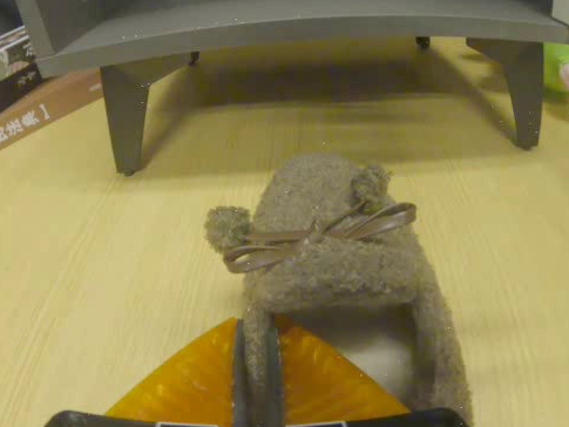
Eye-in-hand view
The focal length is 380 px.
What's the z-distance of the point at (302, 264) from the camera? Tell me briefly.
About 13.8 centimetres from the camera.
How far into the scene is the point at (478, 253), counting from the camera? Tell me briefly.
Maybe 21.7 centimetres.
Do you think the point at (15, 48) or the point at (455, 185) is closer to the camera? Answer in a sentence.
I'd say the point at (455, 185).
